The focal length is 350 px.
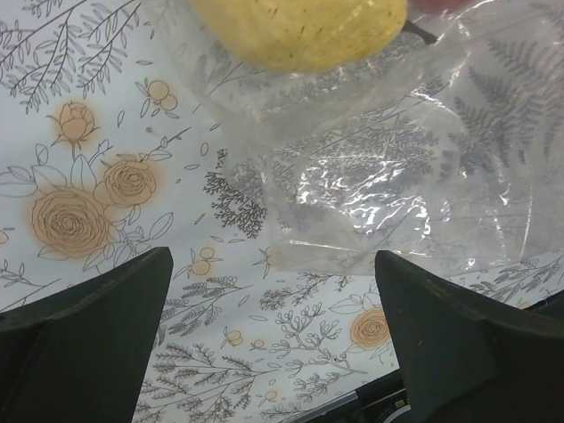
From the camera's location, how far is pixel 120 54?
0.167 m

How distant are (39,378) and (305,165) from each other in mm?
166

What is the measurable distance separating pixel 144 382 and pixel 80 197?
14.1 centimetres

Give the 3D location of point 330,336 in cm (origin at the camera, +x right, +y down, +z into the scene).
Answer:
(3.6, 9.4, 26.2)

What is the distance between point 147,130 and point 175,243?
0.068 meters

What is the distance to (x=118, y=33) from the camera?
6.45 inches

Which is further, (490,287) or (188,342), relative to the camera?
(490,287)

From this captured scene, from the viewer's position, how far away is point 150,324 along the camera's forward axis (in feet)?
0.411

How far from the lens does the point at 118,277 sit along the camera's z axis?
0.343 ft

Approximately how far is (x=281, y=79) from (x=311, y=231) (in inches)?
3.70

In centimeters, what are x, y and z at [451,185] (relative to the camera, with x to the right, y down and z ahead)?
(11.3, -1.7, 23.5)

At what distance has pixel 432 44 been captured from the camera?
19.7 centimetres

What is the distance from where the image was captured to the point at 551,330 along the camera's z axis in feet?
0.217

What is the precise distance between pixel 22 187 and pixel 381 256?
0.184 metres

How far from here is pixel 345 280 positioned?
24.6 cm

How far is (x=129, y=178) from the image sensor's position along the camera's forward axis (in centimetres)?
19.0

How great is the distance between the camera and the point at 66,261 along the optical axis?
0.199 meters

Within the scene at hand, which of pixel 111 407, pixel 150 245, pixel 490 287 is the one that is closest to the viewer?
pixel 111 407

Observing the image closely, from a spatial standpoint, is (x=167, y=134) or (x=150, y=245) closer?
(x=167, y=134)

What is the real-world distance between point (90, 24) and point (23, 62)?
0.119 feet

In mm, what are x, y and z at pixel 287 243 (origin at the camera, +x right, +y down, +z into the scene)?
(3, 21, 225)

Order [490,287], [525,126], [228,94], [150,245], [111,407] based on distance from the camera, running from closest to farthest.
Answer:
1. [111,407]
2. [228,94]
3. [150,245]
4. [525,126]
5. [490,287]

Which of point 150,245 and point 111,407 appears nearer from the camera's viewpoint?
point 111,407
